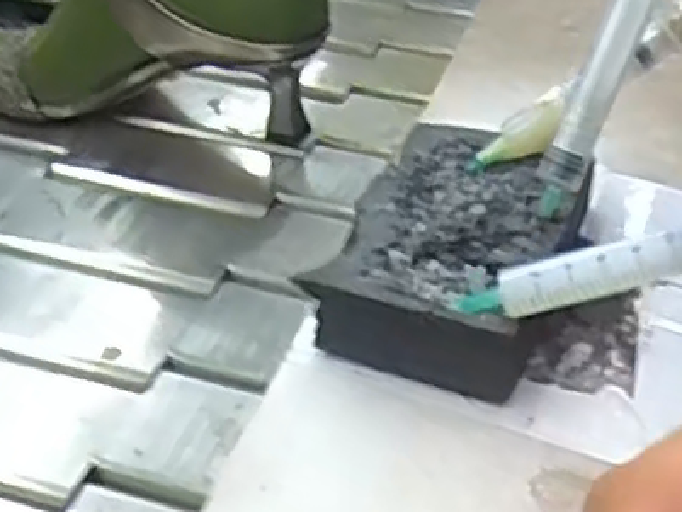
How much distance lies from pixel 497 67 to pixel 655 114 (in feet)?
0.307

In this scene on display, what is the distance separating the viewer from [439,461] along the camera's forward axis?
1.181 ft

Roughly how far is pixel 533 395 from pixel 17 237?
290mm

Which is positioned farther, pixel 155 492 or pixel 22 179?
pixel 22 179

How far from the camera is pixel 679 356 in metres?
0.402

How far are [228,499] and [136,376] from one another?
13.2 centimetres

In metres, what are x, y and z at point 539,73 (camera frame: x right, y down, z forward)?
(0.110, -0.100, 0.577)

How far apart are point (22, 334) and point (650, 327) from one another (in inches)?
10.73

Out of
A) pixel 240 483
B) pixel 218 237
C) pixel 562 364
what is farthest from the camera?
pixel 218 237

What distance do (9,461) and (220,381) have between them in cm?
8.8

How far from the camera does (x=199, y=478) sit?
16.77 inches

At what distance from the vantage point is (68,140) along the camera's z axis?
2.038ft

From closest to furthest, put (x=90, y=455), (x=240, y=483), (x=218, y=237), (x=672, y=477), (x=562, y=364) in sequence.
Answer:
(x=672, y=477)
(x=240, y=483)
(x=562, y=364)
(x=90, y=455)
(x=218, y=237)

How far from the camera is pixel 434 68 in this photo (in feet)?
2.289

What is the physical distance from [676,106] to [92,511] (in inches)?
13.90

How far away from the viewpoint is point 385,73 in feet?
2.300

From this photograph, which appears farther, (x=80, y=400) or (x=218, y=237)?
(x=218, y=237)

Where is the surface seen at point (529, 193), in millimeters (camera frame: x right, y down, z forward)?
(76, -25, 426)

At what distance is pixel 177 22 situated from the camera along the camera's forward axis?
1.868 feet

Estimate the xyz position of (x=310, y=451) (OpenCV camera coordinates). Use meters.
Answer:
(-0.010, 0.065, 0.363)

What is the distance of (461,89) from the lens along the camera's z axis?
57.2 centimetres

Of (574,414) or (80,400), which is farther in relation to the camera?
(80,400)

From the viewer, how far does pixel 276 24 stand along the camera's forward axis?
0.556 metres
